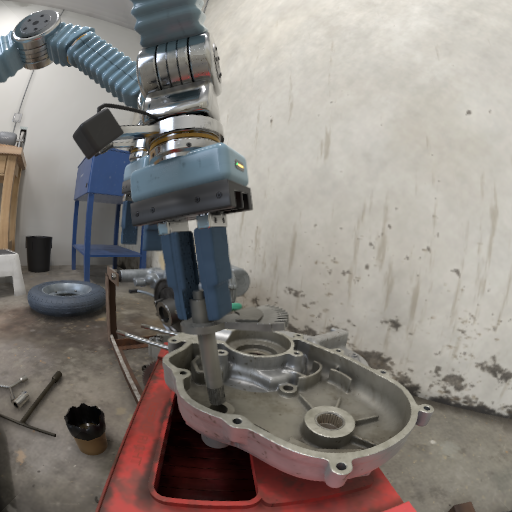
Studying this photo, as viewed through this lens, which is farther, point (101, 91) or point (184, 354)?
point (101, 91)

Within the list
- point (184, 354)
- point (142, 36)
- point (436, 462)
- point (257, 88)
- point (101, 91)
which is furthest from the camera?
point (101, 91)

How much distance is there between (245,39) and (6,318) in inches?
70.52

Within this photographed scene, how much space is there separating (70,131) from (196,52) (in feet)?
8.152

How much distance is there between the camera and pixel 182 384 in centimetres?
21.1

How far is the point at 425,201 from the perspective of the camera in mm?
596

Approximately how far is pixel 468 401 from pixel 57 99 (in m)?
3.226

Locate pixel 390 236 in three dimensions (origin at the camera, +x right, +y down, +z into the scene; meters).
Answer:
(0.383, -0.056, 0.671)

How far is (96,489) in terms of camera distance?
237 mm

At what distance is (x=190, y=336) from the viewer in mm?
324

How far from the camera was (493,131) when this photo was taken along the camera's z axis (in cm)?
43.3

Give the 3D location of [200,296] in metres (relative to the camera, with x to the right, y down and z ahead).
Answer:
(-0.046, 0.033, 0.209)

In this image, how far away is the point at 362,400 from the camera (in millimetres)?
252

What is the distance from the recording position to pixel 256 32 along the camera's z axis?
1.026 m

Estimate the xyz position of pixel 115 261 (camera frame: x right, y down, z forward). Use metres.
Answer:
(-1.253, 0.049, 2.087)

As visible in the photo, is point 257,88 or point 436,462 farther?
point 257,88

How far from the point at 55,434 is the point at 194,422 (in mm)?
419

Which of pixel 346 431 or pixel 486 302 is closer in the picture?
pixel 346 431

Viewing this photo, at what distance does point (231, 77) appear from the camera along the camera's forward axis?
1.147 meters

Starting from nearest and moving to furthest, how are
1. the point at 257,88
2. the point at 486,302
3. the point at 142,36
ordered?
the point at 142,36, the point at 486,302, the point at 257,88

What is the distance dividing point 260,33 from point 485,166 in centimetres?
121.9

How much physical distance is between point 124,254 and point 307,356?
1.504 m

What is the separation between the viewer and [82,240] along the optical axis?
203.9 centimetres
